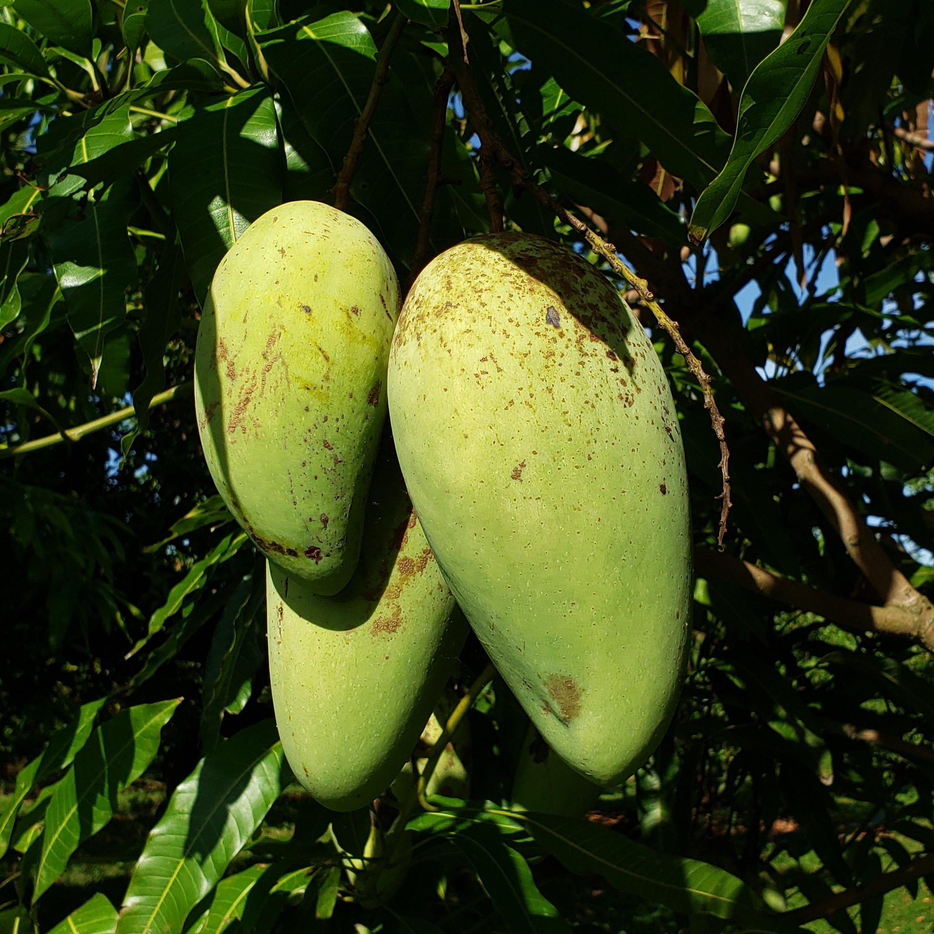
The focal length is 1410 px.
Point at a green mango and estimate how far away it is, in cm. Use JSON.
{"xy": [549, 487], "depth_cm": 34.4}
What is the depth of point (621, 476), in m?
0.350
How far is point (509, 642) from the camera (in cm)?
35.8
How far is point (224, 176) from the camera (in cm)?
42.0
